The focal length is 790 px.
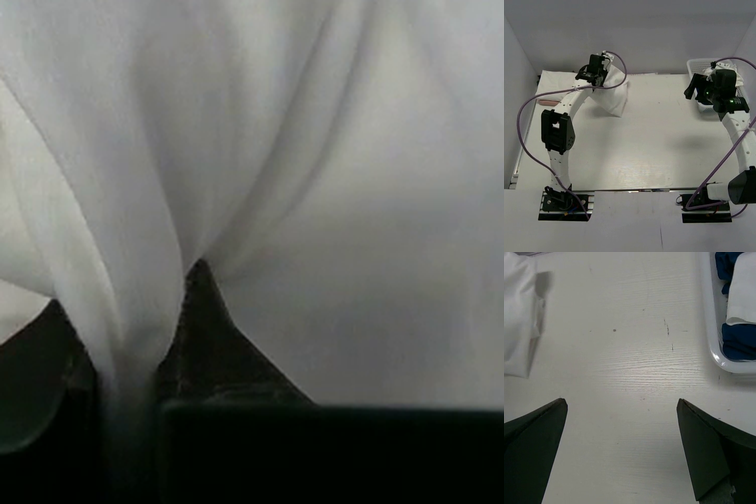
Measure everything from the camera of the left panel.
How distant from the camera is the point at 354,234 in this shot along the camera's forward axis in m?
0.221

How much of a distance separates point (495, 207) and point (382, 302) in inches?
1.74

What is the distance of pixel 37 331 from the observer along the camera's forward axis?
10.3 cm

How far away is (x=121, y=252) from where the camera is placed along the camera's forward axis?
0.366 ft

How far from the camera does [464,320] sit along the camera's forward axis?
0.237 metres

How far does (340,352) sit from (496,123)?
0.080m

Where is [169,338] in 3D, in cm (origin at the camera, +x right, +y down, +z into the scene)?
(-1.1, 1.2, 10.7)

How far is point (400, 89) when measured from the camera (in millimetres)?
222

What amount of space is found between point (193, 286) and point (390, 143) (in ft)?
0.370

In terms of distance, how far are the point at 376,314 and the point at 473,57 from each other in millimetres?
78

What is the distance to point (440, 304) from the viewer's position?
234mm

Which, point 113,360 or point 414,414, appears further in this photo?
point 113,360

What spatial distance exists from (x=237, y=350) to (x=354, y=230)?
0.127 meters

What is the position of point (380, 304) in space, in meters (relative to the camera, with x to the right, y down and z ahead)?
(0.035, 0.014, 0.226)

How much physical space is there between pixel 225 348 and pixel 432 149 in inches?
5.64

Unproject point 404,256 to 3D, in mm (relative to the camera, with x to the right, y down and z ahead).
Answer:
(42, 1, 226)

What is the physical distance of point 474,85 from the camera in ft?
0.750

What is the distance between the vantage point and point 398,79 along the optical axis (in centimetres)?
22.2

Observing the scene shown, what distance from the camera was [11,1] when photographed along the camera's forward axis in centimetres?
10.7
